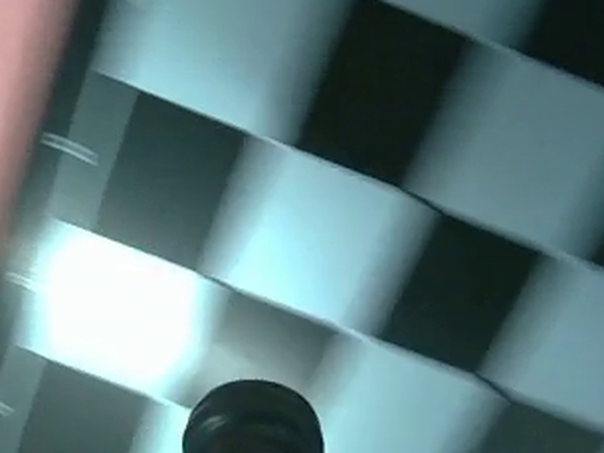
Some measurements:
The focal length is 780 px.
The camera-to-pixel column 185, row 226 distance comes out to 15.6 centimeters.
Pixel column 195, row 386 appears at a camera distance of 16.8 centimeters.
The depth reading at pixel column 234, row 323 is 16.3 centimeters.
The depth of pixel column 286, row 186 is 15.4 centimeters.
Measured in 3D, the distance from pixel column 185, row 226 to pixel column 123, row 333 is 2.8 centimeters.
